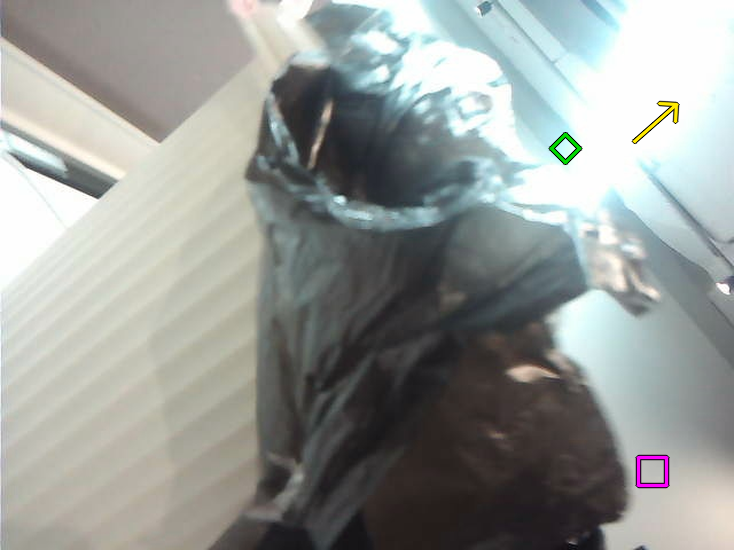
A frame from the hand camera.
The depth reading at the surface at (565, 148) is 5.2 m.
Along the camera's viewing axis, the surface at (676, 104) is 3.3 m out.
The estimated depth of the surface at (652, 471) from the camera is 4.6 m.
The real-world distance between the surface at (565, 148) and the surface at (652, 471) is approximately 3.1 m.
